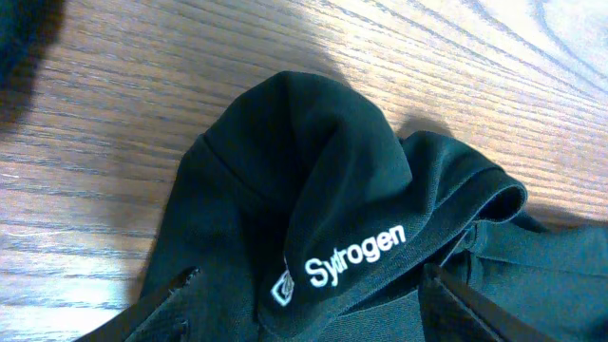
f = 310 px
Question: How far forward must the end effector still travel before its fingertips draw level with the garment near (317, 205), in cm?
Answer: Around 1.9 centimeters

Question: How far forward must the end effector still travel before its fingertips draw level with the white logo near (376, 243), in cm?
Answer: Around 1.7 centimeters

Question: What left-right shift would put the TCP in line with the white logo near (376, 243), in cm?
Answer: 2.6 centimeters to the right

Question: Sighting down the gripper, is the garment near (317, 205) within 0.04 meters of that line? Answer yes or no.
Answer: Yes

